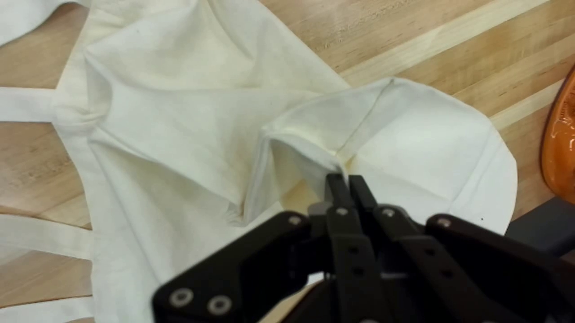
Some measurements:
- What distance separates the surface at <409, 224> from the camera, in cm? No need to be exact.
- Approx. 12 centimeters
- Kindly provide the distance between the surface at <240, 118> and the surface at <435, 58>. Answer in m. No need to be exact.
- Approx. 0.22 meters
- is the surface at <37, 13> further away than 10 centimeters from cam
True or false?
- True
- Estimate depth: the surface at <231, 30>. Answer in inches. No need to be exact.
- Approx. 10 inches
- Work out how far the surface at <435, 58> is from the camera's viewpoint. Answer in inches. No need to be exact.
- Approx. 13 inches
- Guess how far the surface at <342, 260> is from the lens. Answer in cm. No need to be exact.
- Approx. 9 centimeters
